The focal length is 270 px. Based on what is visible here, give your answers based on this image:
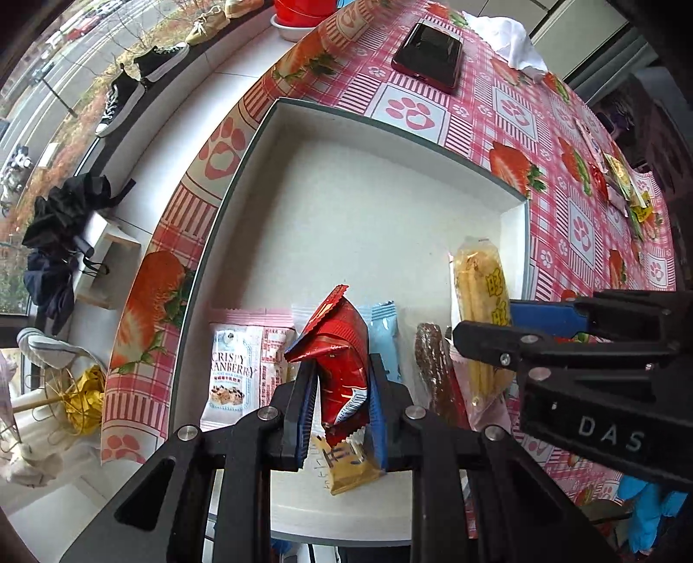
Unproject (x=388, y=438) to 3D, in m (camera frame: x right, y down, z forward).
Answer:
(0.014, 0.043, 0.071)

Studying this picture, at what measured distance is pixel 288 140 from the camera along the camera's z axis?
170mm

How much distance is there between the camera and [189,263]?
15.4cm

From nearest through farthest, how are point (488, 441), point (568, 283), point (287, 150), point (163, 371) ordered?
point (488, 441), point (163, 371), point (287, 150), point (568, 283)

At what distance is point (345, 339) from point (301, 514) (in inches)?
6.24

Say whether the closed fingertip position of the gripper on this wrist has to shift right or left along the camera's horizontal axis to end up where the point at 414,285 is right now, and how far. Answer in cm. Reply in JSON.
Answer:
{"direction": "right", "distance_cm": 5.0}

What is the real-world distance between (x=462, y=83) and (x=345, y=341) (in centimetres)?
32.1

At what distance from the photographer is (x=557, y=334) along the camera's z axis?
10.3cm

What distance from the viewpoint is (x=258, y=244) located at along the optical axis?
162mm

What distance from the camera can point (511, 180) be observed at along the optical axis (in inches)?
8.06

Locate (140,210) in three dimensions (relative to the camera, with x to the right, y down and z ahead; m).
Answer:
(-0.663, -0.283, 0.667)

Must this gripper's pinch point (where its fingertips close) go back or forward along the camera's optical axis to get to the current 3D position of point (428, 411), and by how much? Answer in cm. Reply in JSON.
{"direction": "back", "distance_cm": 5.3}

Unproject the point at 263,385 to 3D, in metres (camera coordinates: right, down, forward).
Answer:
(-0.042, 0.049, 0.135)

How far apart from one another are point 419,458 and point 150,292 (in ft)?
0.538

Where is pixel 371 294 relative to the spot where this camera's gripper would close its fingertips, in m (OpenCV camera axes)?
(0.020, -0.036, 0.040)

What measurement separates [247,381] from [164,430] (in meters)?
0.095

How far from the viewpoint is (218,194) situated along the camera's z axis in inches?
6.24

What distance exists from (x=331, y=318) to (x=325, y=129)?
13.9 cm

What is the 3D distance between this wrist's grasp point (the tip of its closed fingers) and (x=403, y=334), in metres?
0.059

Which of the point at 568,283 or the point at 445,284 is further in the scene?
the point at 568,283

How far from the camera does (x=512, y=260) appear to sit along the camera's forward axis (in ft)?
0.575

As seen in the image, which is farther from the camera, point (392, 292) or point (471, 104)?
point (471, 104)

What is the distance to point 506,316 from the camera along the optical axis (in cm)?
11.7

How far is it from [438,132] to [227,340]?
0.778ft

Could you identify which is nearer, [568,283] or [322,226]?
[322,226]

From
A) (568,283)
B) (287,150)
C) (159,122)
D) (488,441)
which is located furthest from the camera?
(159,122)

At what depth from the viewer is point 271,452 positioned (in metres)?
0.065
